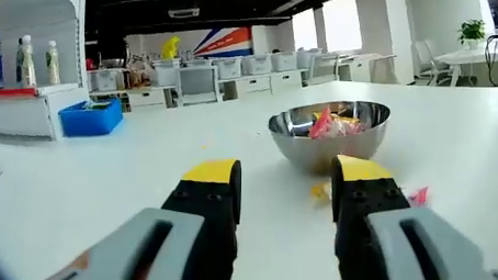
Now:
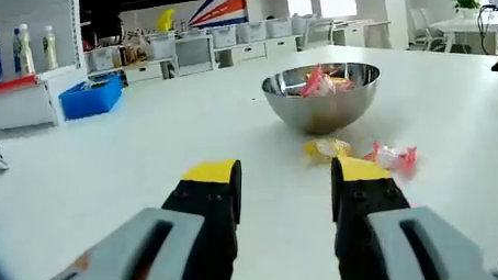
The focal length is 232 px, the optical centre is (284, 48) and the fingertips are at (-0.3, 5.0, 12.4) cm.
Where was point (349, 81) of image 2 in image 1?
[358, 122]
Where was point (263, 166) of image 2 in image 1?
[267, 202]
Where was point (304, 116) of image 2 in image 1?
[311, 157]
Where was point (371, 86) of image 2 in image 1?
[381, 127]
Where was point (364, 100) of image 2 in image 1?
[374, 141]
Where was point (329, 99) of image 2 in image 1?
[339, 141]
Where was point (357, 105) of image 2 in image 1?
[367, 147]
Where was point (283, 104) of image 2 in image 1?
[289, 144]
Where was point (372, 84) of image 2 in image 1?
[382, 124]
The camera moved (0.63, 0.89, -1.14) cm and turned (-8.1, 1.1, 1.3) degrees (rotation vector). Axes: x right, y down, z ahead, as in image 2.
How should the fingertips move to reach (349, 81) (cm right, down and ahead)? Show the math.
Same point in image 1: (358, 122)
Lens distortion: small
Without the rotation = (358, 122) rotated by (8.1, -1.1, -1.3) degrees = (352, 85)
Disparity in y = 85 - 81 = 4 px, too small to triangulate
Depth by eye ≈ 33.7 cm
Right of the camera ≈ 9.7 cm
Down from the camera ≈ 5.0 cm
From the fingertips = (right, down, depth) - fingertips = (9.7, 5.0, 33.7) - (-0.3, 5.0, 12.4) = (10.0, 0.0, 21.3) cm
Between the fingers? no
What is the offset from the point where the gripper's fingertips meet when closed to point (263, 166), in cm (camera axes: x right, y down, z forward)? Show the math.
Same point in image 1: (267, 202)
Lens distortion: too large to triangulate
Depth by eye ≈ 28.8 cm
Right of the camera ≈ -2.9 cm
Down from the camera ≈ 16.1 cm
From the fingertips = (right, down, depth) - fingertips = (-2.9, 16.1, 28.8) - (-0.3, 5.0, 12.4) = (-2.6, 11.1, 16.4) cm
Between the fingers? no
